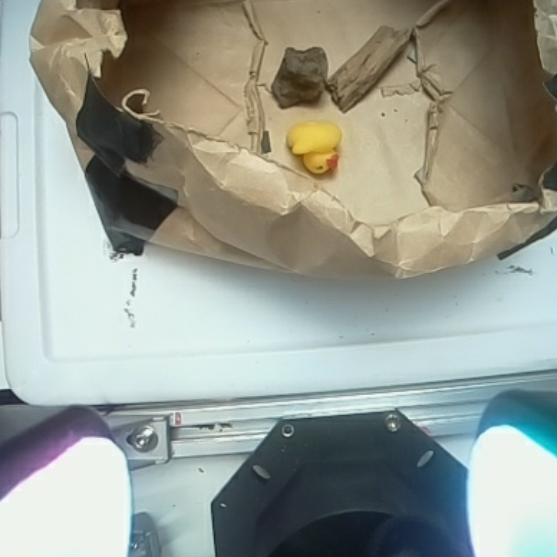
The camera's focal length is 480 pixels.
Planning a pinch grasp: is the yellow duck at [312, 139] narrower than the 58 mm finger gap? Yep
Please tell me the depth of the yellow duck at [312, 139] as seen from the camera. 0.286 m
